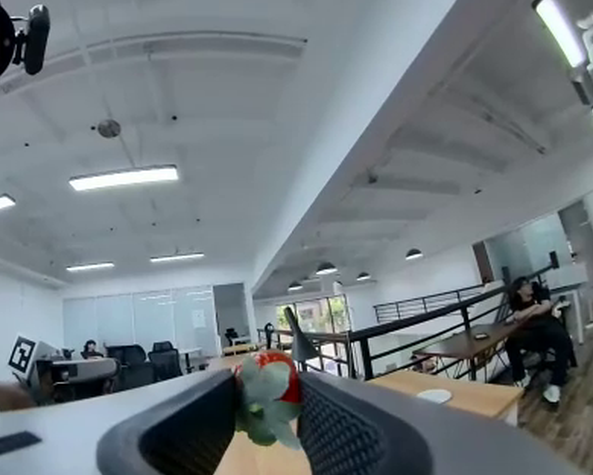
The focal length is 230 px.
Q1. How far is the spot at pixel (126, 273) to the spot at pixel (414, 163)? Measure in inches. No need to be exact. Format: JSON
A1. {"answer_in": 282}

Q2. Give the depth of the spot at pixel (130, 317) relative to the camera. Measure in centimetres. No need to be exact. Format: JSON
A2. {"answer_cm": 445}

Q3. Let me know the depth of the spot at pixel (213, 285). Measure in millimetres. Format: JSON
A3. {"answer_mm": 5700}

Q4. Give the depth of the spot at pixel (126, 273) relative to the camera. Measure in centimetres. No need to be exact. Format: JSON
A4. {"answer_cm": 487}

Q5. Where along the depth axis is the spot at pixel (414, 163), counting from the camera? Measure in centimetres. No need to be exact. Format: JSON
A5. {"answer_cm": 447}

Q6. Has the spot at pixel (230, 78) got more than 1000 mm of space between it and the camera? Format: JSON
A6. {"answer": true}

